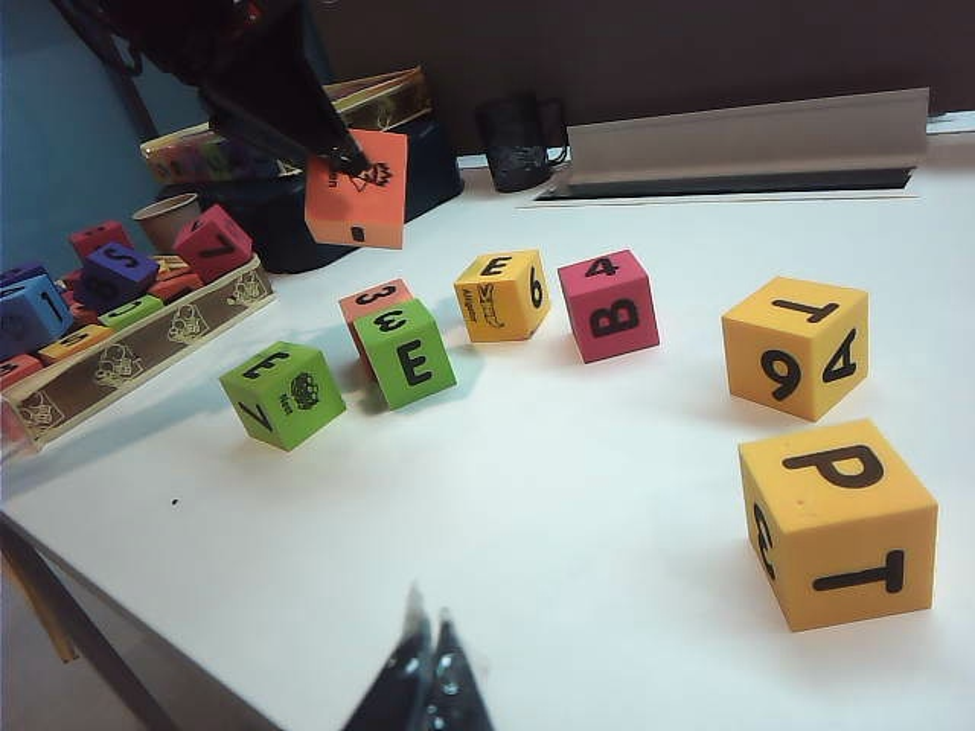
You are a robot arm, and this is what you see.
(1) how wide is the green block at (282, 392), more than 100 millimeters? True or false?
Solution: False
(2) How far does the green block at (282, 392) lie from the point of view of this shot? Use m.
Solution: Approx. 0.44 meters
